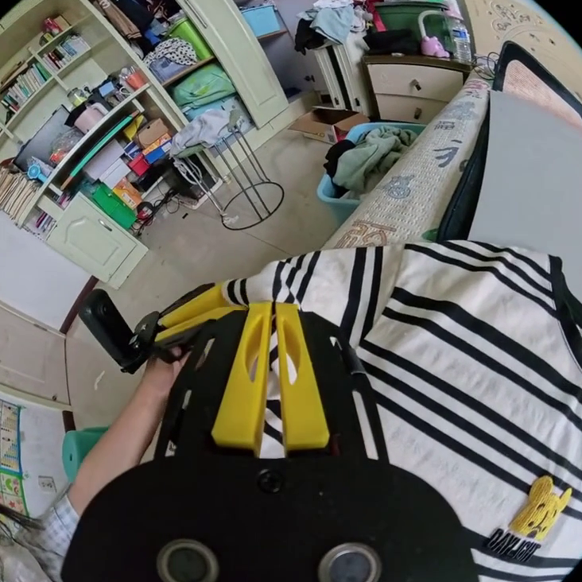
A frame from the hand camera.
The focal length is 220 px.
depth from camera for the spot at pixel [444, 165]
Its depth is about 0.331 metres.
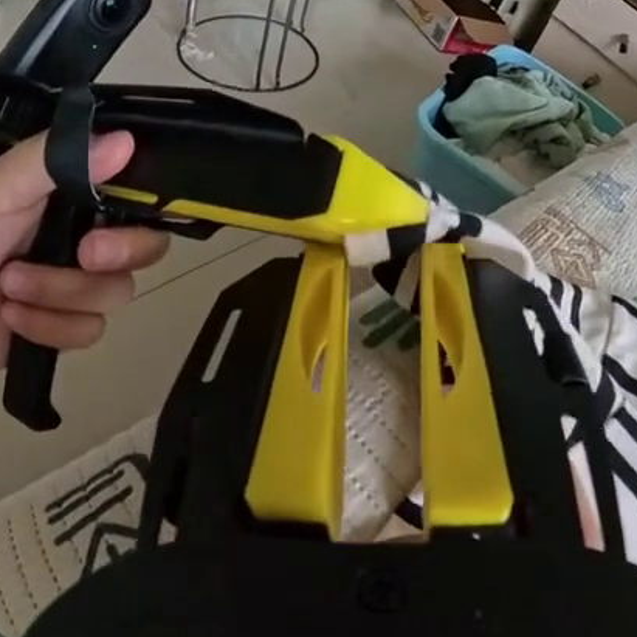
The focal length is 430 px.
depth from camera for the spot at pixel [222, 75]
Its depth is about 1.092 metres.
